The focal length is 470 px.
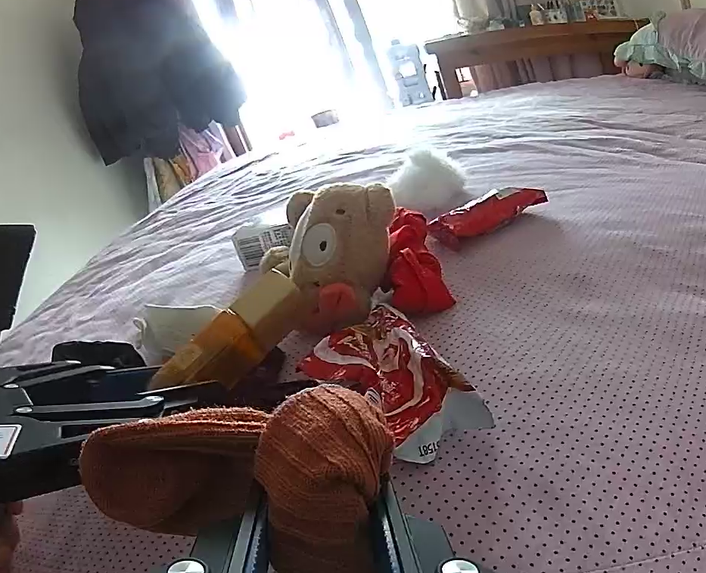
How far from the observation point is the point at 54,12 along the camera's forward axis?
171.0 cm

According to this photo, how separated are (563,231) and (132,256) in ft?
2.109

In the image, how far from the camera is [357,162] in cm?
76.6

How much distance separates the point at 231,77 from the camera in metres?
2.280

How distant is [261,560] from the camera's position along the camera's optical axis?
0.082 meters

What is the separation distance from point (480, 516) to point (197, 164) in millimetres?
2357

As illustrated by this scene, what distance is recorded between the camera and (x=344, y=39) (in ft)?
7.896

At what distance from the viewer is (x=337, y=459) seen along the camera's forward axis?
0.103 m

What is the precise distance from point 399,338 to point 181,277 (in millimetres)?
340

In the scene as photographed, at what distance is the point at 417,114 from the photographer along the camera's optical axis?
3.997 ft

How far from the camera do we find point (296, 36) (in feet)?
8.463

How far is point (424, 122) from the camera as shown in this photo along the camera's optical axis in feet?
3.404

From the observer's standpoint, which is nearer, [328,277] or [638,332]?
[638,332]

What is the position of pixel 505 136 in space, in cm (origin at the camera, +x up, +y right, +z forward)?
(25.0, 24.7, 70.2)

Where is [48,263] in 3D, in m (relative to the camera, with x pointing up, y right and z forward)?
(0.142, -1.198, 1.566)

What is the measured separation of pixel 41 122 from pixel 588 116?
2.012 m

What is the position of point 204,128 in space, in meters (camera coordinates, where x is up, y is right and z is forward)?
(0.838, -0.737, 2.222)

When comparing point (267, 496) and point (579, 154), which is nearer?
point (267, 496)

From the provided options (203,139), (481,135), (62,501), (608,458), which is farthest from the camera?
(203,139)

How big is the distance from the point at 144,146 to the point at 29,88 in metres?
0.668

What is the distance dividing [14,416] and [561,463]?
0.220 m

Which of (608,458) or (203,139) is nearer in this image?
(608,458)

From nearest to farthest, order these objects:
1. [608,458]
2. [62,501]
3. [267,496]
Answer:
[267,496], [608,458], [62,501]
